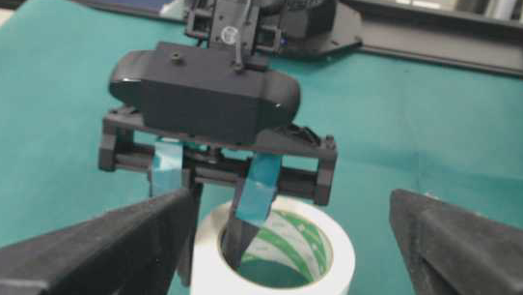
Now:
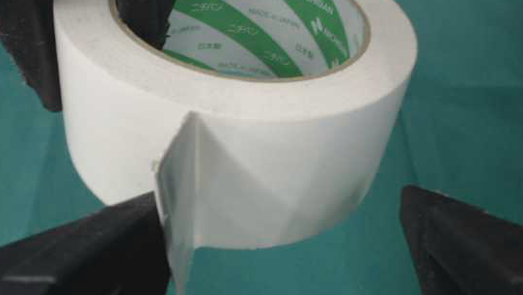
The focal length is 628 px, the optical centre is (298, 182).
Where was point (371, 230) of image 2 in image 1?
[392, 260]
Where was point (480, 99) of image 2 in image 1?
[482, 185]
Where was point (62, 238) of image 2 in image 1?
on the gripper
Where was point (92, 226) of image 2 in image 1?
on the gripper
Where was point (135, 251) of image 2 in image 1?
on the gripper
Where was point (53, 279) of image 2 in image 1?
on the gripper
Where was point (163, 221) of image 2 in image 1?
on the gripper
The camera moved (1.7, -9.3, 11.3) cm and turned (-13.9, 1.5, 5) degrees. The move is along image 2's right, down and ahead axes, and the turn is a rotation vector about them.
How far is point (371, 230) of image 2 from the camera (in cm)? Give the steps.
Match in image 1: (392, 260)
Lens distortion: small
With the camera's turn undone = (392, 260) rotated by (13.9, -1.5, -5) degrees = (375, 99)
Shift in y = 99 − 230 = -131 px
Pixels from centre = 99 − 182 = -83 px
Depth = (focal length × move down − pixels from centre × move ahead) / shift = (628 × (-9.3) − (-83) × 11.3) / (-131) = (-5840.4 − (-937.9)) / (-131) = -4902.5 / (-131) = 37.4 cm
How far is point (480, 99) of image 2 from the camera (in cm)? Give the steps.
Match in image 1: (482, 185)
Lens distortion: small
With the camera's turn undone = (482, 185) rotated by (13.9, -1.5, -5) degrees = (463, 14)
Shift in y = 14 − 99 = -85 px
Pixels from centre = 14 − 182 = -168 px
Depth = (focal length × move down − pixels from centre × move ahead) / shift = (628 × (-9.3) − (-168) × 11.3) / (-85) = (-5840.4 − (-1898.4)) / (-85) = -3942 / (-85) = 46.4 cm
